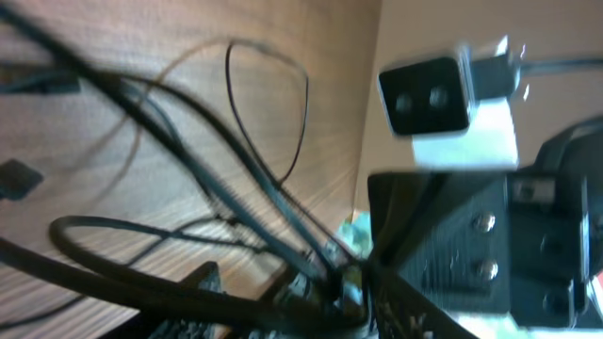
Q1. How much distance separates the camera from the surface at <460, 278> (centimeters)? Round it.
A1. In camera coordinates, the surface at <460, 278> has a depth of 13 cm.

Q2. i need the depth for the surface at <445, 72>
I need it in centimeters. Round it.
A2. Relative to the camera, the surface at <445, 72> sits at a depth of 14 cm.

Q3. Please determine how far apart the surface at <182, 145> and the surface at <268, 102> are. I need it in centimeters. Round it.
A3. The surface at <268, 102> lies at a distance from the surface at <182, 145> of about 15 cm.

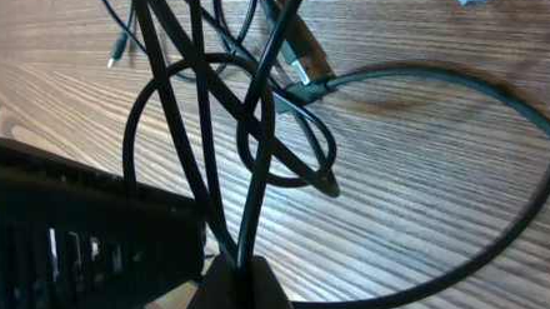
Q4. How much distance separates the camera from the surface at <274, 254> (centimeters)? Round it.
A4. In camera coordinates, the surface at <274, 254> has a depth of 26 cm.

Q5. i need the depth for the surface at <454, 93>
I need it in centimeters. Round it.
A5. Relative to the camera, the surface at <454, 93> sits at a depth of 16 cm.

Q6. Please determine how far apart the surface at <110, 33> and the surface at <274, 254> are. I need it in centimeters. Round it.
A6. The surface at <274, 254> lies at a distance from the surface at <110, 33> of about 21 cm.

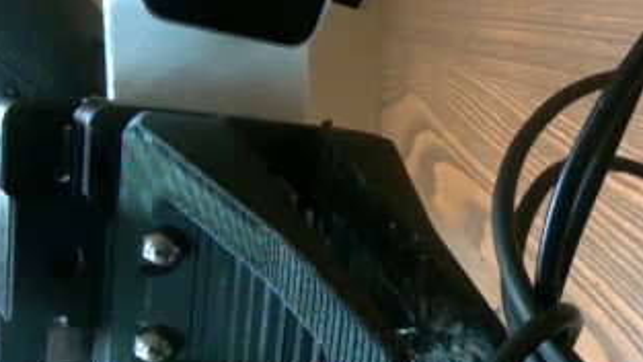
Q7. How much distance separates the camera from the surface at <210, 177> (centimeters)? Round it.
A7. In camera coordinates, the surface at <210, 177> has a depth of 13 cm.

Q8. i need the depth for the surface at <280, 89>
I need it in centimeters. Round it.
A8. Relative to the camera, the surface at <280, 89> sits at a depth of 17 cm.

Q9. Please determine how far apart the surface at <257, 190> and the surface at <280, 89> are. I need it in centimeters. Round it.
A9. The surface at <280, 89> lies at a distance from the surface at <257, 190> of about 5 cm.

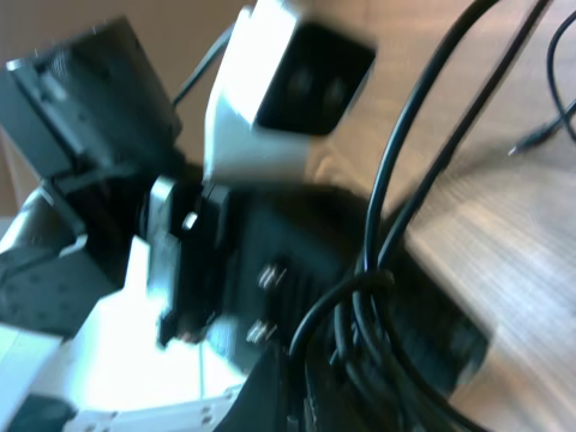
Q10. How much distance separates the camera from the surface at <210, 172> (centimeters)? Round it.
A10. In camera coordinates, the surface at <210, 172> has a depth of 15 cm.

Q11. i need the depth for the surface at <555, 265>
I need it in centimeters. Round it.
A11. Relative to the camera, the surface at <555, 265> sits at a depth of 26 cm.

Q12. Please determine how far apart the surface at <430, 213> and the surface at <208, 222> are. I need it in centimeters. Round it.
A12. The surface at <208, 222> lies at a distance from the surface at <430, 213> of about 32 cm.

